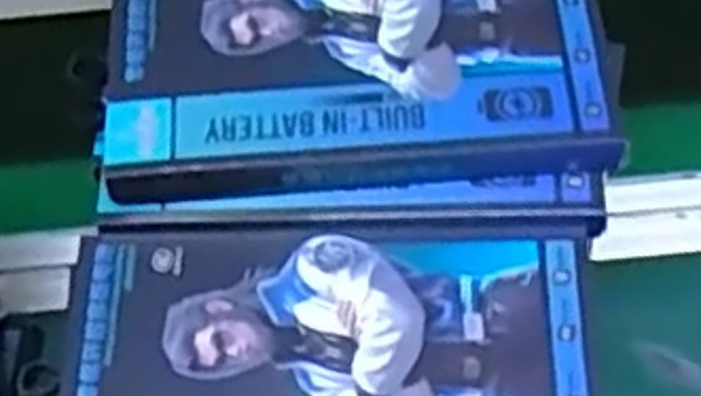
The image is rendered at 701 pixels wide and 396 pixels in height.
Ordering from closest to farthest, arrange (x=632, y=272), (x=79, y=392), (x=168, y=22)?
(x=79, y=392) < (x=168, y=22) < (x=632, y=272)

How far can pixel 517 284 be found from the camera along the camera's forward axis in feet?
1.317

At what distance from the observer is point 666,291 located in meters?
0.596

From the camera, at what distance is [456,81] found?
41.2 cm

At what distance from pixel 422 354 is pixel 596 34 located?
12.2cm

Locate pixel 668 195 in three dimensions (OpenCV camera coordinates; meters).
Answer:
(0.155, -0.001, 0.617)

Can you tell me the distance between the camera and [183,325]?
0.398 metres

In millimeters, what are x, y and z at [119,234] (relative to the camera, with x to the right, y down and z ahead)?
(-75, 12, 417)

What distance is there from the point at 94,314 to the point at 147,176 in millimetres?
47

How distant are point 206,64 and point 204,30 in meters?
0.012

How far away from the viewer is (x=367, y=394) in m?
0.384

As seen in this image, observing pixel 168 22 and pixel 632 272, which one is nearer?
pixel 168 22

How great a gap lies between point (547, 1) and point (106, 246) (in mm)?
168

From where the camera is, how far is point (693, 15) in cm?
62.5

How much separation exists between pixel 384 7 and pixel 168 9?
7.4cm

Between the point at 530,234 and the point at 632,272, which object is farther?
the point at 632,272

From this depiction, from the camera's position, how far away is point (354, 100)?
1.342ft

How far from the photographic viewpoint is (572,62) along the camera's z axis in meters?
0.414

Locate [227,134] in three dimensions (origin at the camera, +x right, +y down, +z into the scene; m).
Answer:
(-0.039, -0.020, 0.404)

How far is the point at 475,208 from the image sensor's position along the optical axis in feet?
1.352

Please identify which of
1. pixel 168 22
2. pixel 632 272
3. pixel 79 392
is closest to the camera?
pixel 79 392

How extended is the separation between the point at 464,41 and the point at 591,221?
7.2cm

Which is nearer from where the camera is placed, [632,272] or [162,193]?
[162,193]
